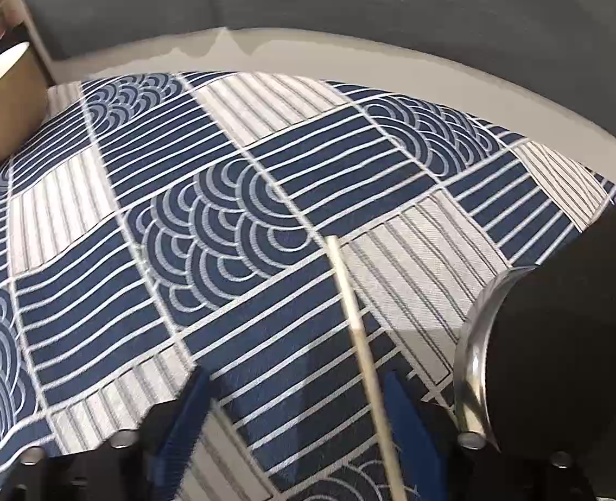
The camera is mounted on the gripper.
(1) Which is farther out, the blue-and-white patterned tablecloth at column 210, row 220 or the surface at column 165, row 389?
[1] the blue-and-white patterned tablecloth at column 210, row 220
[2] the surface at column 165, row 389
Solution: [1] the blue-and-white patterned tablecloth at column 210, row 220
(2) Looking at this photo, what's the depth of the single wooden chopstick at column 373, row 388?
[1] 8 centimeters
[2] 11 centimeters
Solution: [2] 11 centimeters
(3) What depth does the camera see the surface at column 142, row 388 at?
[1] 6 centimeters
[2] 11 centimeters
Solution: [2] 11 centimeters
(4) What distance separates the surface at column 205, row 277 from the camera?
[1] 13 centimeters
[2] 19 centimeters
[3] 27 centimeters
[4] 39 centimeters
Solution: [1] 13 centimeters
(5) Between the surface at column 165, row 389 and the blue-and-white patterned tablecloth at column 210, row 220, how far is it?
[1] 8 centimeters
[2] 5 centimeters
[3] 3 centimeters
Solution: [1] 8 centimeters
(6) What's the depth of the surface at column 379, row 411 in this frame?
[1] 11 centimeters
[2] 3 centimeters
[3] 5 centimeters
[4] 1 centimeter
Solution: [1] 11 centimeters
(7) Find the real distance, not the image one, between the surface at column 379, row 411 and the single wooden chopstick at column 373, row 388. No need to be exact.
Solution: 1 centimeter
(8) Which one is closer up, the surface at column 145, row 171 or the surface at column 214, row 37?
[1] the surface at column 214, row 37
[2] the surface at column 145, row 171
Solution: [2] the surface at column 145, row 171
